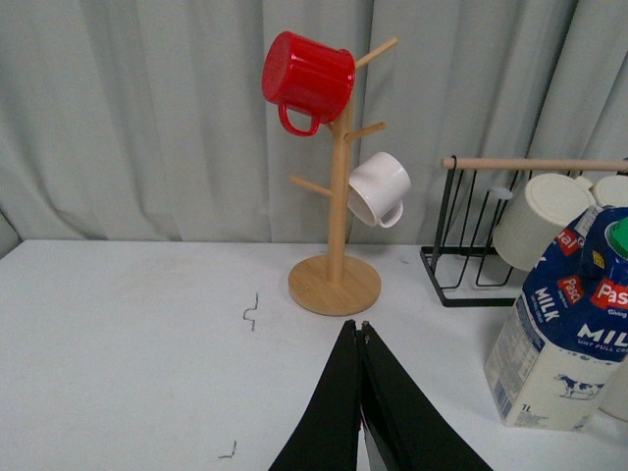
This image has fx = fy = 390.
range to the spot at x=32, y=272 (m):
0.562
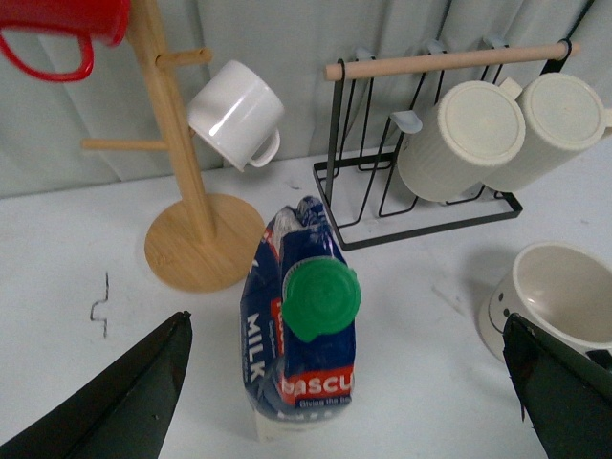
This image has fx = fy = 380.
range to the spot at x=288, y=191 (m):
0.467
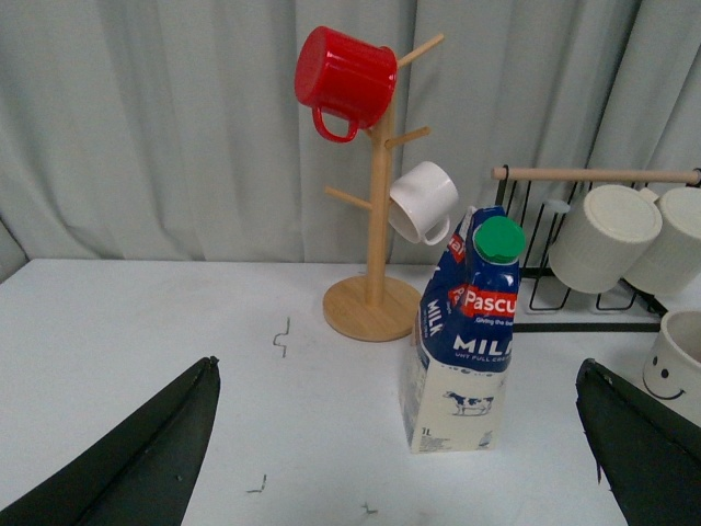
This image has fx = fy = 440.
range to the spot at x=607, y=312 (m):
0.552
